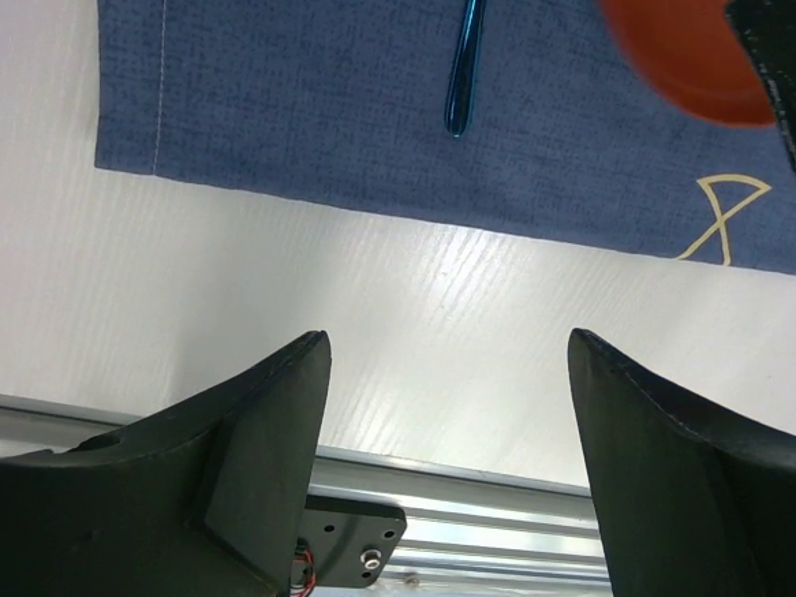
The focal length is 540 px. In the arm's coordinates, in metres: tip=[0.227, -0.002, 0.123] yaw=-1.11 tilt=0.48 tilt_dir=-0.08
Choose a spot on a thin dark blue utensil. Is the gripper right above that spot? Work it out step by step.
Thin dark blue utensil: pixel (459, 100)
Going straight down, the gripper lands at: (390, 216)
Offset right in the picture ≈ 0.033 m
Offset up in the picture ≈ 0.048 m
Picture right, in the arm's axes = (cos(yaw), sin(yaw)) = (cos(-1.11), sin(-1.11)) = (0.445, -0.896)
Picture up, in the arm's axes = (-sin(yaw), cos(yaw)) = (0.896, 0.445)
Move = offset right × picture right + offset up × picture up = 0.033 × (0.445, -0.896) + 0.048 × (0.896, 0.445) = (0.058, -0.008) m
Target = tip + move = (0.227, -0.002) + (0.058, -0.008) = (0.285, -0.010) m
Length of the move = √(0.058² + (-0.008)²) = 0.059 m
Lined up (within 0.02 m)? 0.059 ≥ 0.02, so no
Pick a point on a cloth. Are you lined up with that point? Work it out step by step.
Cloth: pixel (280, 70)
Going straight down, the gripper lands at: (390, 216)
Offset right in the picture ≈ -0.039 m
Offset up in the picture ≈ 0.064 m
Picture right, in the arm's axes = (cos(yaw), sin(yaw)) = (cos(-1.11), sin(-1.11)) = (0.445, -0.896)
Picture up, in the arm's axes = (-sin(yaw), cos(yaw)) = (0.896, 0.445)
Move = offset right × picture right + offset up × picture up = -0.039 × (0.445, -0.896) + 0.064 × (0.896, 0.445) = (0.040, 0.063) m
Target = tip + move = (0.227, -0.002) + (0.040, 0.063) = (0.267, 0.061) m
Length of the move = √(0.040² + 0.063²) = 0.075 m
Lined up (within 0.02 m)? 0.075 ≥ 0.02, so no
